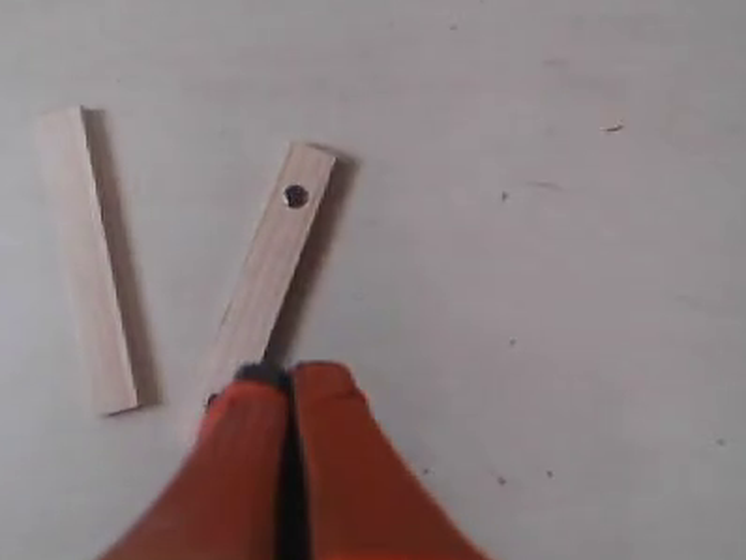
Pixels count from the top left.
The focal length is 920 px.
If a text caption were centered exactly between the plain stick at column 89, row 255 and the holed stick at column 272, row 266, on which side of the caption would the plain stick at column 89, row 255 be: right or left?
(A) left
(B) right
(A) left
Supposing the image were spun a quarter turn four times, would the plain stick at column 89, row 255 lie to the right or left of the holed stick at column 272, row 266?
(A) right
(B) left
(B) left
